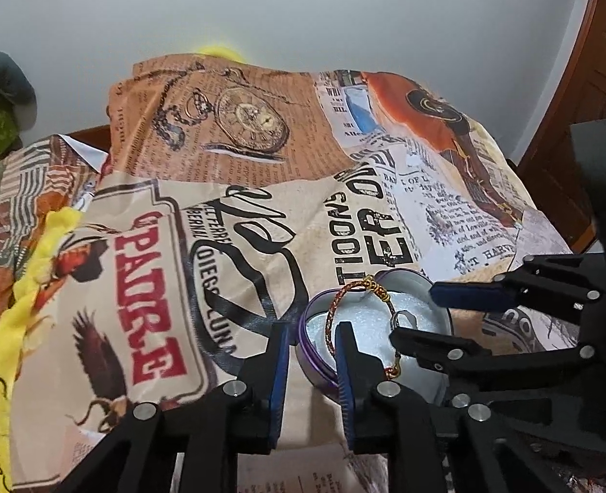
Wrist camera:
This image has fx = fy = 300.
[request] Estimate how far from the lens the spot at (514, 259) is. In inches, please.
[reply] Maybe 9.0 in.
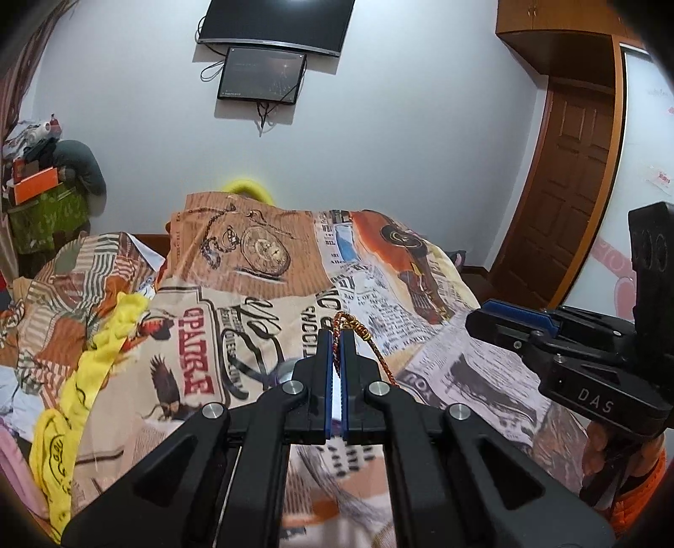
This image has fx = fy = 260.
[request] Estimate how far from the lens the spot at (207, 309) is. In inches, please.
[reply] Maybe 17.1 in.
